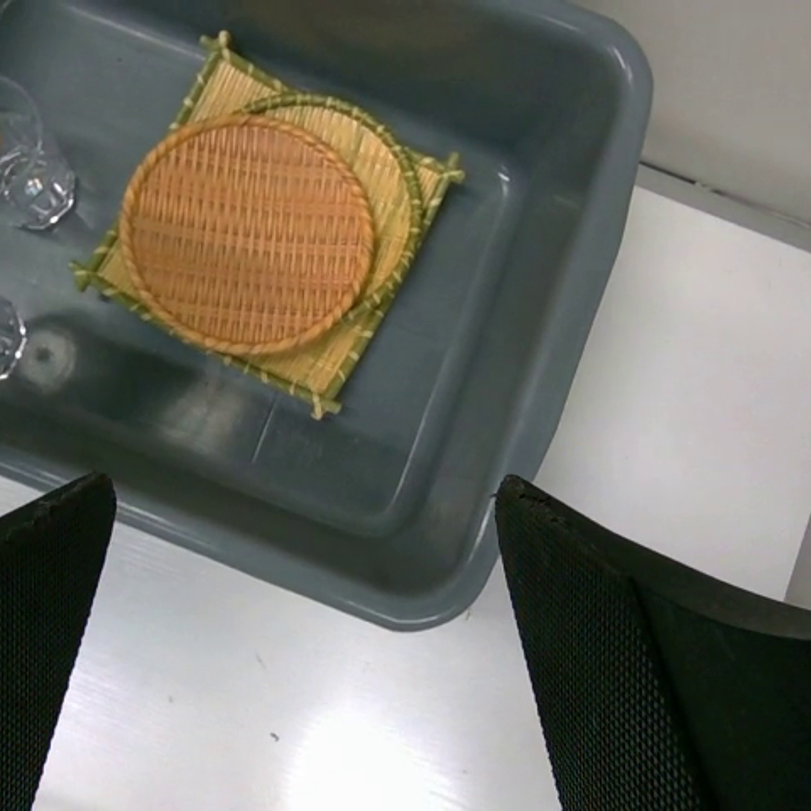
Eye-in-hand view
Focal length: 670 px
- Could you work out how far sideways the hand needs to shift to line up with the grey bin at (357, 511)? (in cm)
- Right: 2.6 cm
- tcp to the grey bin along the approach axis, how far
(in cm)
- 17.6 cm
